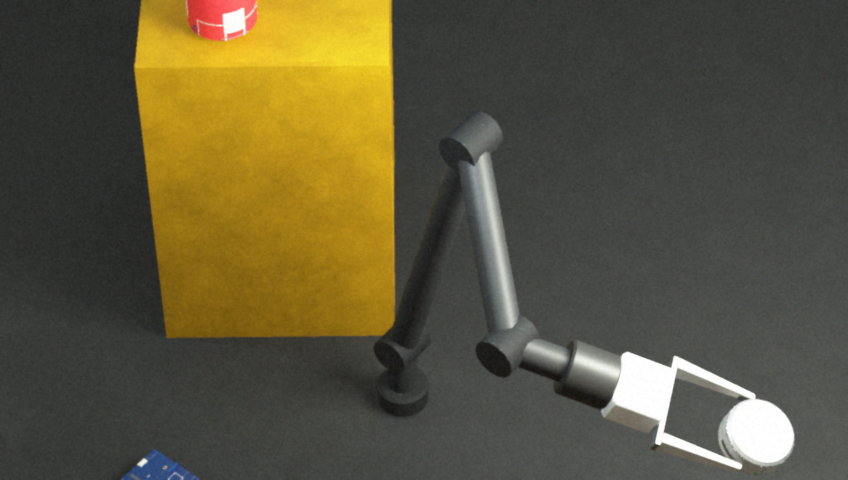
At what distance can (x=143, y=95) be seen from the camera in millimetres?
3208

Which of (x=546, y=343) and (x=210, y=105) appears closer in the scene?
(x=546, y=343)

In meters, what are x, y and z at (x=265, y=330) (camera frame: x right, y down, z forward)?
(-0.217, 0.124, 3.537)

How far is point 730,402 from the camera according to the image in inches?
136.36

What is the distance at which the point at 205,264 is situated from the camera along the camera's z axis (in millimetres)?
3438

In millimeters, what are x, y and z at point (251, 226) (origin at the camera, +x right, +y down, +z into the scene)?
(-226, -18, 3385)

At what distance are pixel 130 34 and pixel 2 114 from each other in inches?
9.80

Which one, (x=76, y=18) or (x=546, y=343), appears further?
(x=76, y=18)

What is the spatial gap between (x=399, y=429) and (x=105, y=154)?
67.6 centimetres

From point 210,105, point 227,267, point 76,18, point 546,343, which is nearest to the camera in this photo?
point 546,343

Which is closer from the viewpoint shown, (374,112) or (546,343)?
(546,343)

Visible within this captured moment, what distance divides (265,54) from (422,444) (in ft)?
1.912

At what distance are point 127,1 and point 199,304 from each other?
0.711m

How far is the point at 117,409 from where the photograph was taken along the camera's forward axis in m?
3.461

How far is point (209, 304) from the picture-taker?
349.7cm

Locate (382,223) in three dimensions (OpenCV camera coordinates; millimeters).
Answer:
(-54, -22, 3383)

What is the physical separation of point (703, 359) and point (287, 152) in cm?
66.0

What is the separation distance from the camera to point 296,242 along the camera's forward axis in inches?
134.17

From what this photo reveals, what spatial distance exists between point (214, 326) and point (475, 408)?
37.8 centimetres

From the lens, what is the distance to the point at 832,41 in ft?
12.947

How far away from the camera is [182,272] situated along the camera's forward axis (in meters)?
3.449

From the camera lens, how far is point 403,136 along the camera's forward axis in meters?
3.811

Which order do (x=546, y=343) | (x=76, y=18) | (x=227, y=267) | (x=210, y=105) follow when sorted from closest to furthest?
(x=546, y=343) < (x=210, y=105) < (x=227, y=267) < (x=76, y=18)
